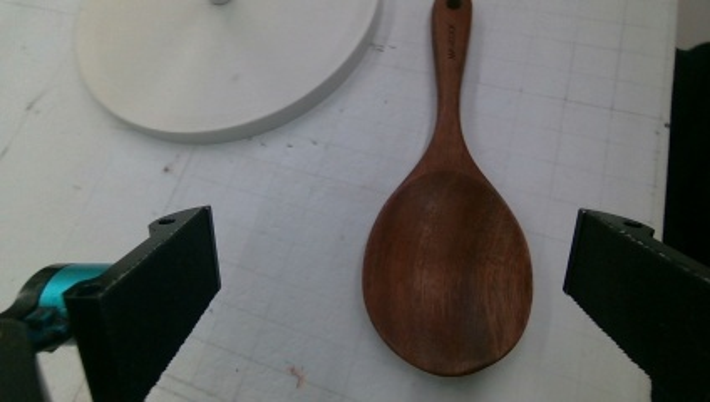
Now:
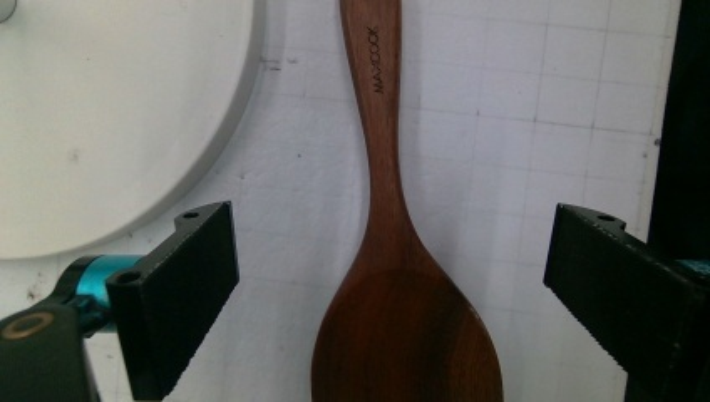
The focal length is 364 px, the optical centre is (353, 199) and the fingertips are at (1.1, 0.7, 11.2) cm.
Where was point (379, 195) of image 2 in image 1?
[443, 119]
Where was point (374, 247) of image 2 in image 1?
[433, 152]
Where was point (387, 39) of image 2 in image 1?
[460, 31]
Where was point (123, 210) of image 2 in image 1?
[256, 111]
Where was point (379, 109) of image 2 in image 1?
[450, 68]
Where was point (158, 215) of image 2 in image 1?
[274, 126]
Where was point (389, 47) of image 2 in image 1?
[461, 36]
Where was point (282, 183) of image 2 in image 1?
[369, 117]
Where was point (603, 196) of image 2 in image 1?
[623, 158]
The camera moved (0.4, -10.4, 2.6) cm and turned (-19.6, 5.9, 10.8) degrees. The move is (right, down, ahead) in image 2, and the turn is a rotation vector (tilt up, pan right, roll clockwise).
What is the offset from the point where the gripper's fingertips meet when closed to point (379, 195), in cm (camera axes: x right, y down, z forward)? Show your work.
In image 1: (443, 119)
Lens distortion: small
Corrected for the turn = (443, 119) rotated by (19.6, -5.9, -10.8) degrees = (383, -40)
Parallax in y = -40 − 195 = -235 px
Pixels from centre = -40 − 199 = -239 px
Depth = (focal length × move down − pixels from centre × move ahead) ÷ parallax = (364 × (-10.4) − (-239) × 2.6) ÷ (-235) = (-3785.6 − (-621.4)) ÷ (-235) = -3164.2 ÷ (-235) = 13.5 cm
Right of the camera = (x − centre x) × depth ÷ focal length = (379 − 353) × 13.5 ÷ 364 = 1.0 cm
Down from the camera = (y − centre y) × depth ÷ focal length = (195 − 199) × 13.5 ÷ 364 = -0.1 cm
From the fingertips = (right, down, depth) − fingertips = (1.0, -0.1, 13.5) − (1.1, 0.7, 11.2) = (-0.1, -0.8, 2.3) cm
If I closed now, would that point be between the fingertips? no
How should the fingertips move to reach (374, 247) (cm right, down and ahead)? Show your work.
In image 1: (433, 152)
Lens distortion: small
Corrected for the turn = (433, 152) rotated by (19.6, -5.9, -10.8) degrees = (378, 4)
Parallax in y = 4 − 247 = -243 px
Pixels from centre = 4 − 199 = -195 px
Depth = (focal length × move down − pixels from centre × move ahead) ÷ parallax = (364 × (-10.4) − (-195) × 2.6) ÷ (-243) = (-3785.6 − (-507)) ÷ (-243) = -3278.6 ÷ (-243) = 13.5 cm
Right of the camera = (x − centre x) × depth ÷ focal length = (374 − 353) × 13.5 ÷ 364 = 0.8 cm
Down from the camera = (y − centre y) × depth ÷ focal length = (247 − 199) × 13.5 ÷ 364 = 1.8 cm
From the fingertips = (right, down, depth) − fingertips = (0.8, 1.8, 13.5) − (1.1, 0.7, 11.2) = (-0.3, 1.1, 2.3) cm
If I closed now, would that point be between the fingertips? no
